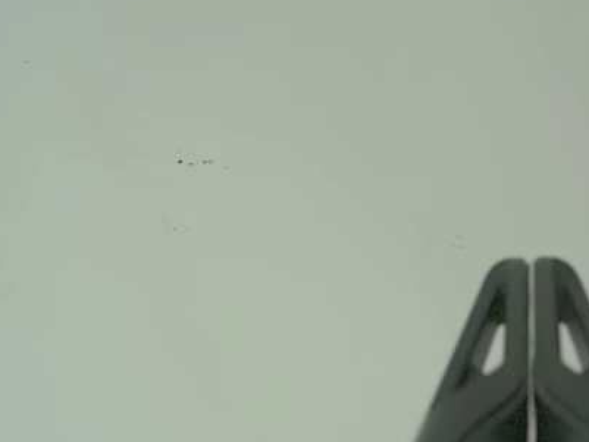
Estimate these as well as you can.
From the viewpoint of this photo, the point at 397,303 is 765 mm away.
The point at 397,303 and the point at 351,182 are 150 mm apart.
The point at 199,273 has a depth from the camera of 811 mm.
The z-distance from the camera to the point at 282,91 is 668 mm.
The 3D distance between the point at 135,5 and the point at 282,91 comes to 135 mm.
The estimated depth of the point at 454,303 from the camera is 741 mm.
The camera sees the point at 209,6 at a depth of 645 mm.
